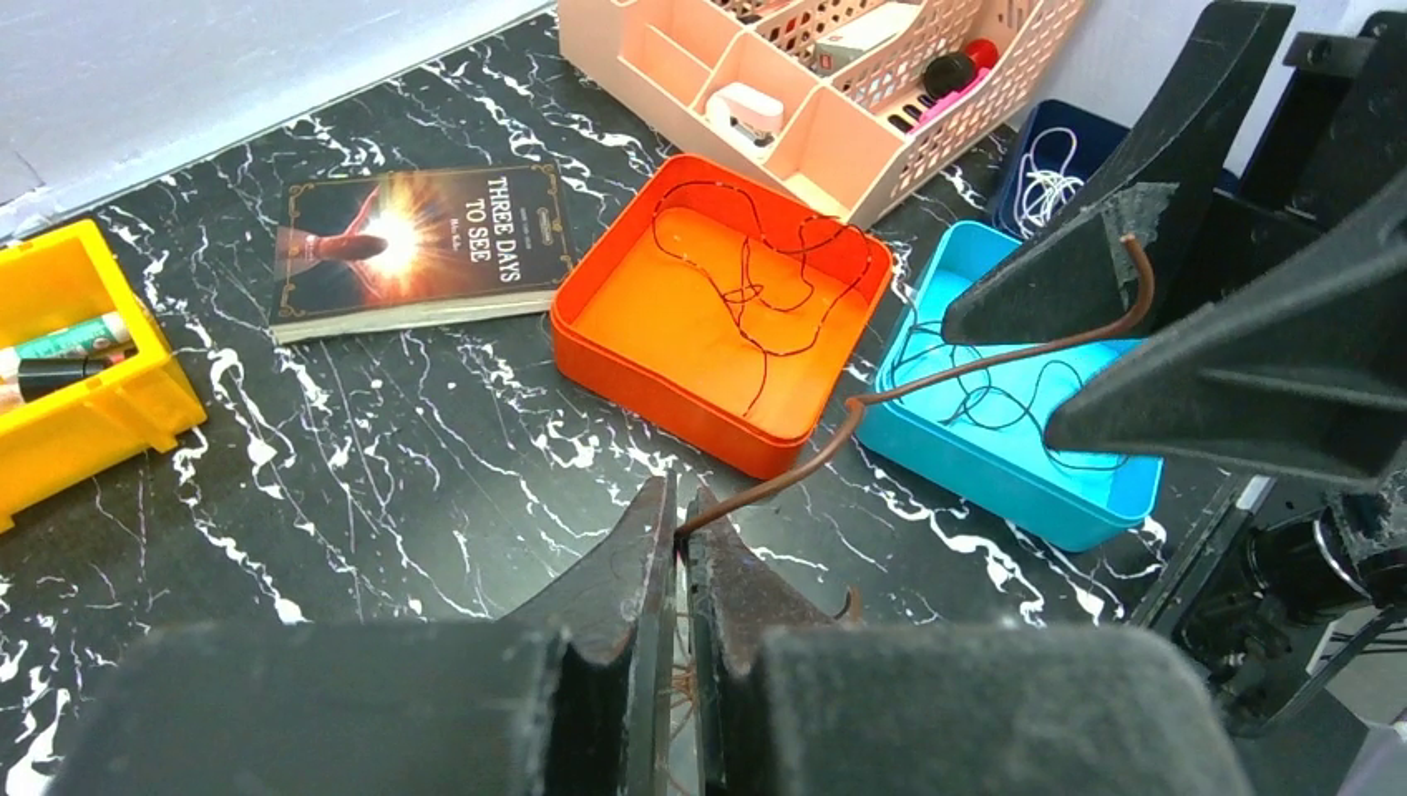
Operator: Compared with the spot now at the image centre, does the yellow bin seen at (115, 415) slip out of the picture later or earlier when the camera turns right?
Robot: Earlier.
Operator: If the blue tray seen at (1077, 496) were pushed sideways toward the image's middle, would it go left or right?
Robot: Left.
